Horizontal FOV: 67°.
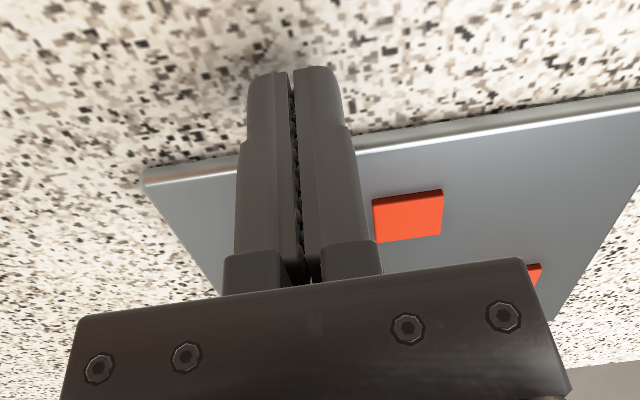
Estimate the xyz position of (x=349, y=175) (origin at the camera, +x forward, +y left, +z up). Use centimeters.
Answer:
(9.6, -0.6, 0.5)

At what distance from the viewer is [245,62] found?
13.3cm

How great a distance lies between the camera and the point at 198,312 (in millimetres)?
72

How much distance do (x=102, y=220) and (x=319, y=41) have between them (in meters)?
0.113

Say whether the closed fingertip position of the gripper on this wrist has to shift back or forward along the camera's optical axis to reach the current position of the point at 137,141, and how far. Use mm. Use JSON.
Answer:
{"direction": "forward", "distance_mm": 27}

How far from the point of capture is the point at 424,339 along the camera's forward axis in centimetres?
6.5

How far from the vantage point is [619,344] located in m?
0.359

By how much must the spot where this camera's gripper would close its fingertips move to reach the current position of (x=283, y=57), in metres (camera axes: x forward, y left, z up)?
(0.006, 0.004, 0.011)

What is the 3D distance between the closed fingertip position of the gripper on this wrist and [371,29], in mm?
27

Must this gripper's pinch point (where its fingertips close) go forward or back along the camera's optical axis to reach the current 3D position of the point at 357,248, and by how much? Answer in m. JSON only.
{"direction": "back", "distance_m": 0.042}

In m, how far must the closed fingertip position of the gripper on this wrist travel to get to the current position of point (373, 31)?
0.027

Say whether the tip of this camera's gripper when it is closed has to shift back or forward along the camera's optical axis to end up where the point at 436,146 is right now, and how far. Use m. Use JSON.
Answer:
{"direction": "forward", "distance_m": 0.028}

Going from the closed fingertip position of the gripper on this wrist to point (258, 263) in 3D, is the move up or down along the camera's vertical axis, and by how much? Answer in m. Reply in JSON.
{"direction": "down", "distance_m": 0.039}

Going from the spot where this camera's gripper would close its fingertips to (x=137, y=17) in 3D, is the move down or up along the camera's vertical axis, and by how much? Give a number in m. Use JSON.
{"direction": "up", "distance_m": 0.018}

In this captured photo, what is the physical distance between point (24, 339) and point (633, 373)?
3544 mm

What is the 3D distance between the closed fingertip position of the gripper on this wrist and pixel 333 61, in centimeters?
1.7

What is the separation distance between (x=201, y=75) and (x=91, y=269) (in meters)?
0.124

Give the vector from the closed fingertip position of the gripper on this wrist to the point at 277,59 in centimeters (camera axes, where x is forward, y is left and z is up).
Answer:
(0.6, 0.5, 1.1)

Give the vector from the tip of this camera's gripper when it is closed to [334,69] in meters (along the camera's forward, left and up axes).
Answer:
(0.010, -0.011, 0.009)

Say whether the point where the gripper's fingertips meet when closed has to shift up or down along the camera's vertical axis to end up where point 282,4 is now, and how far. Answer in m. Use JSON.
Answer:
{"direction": "up", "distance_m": 0.021}
